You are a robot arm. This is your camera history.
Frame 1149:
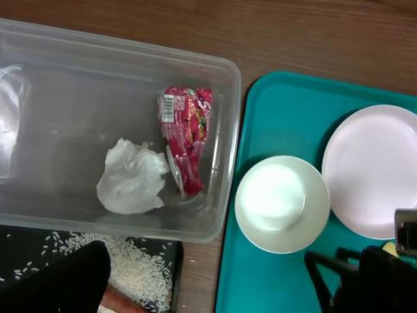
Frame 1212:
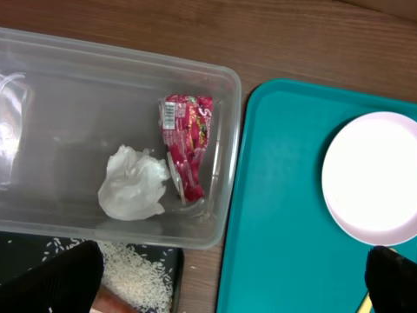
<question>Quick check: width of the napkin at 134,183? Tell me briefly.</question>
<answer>Close to 0.07 metres.</answer>
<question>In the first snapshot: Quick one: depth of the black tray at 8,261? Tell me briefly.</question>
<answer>I'd say 0.36 metres.</answer>
